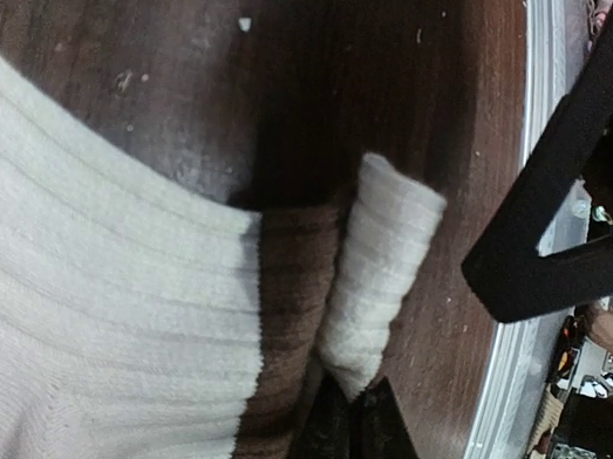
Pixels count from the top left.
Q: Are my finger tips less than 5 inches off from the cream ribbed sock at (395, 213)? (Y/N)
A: Y.
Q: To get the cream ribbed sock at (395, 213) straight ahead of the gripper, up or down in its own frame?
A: Up.
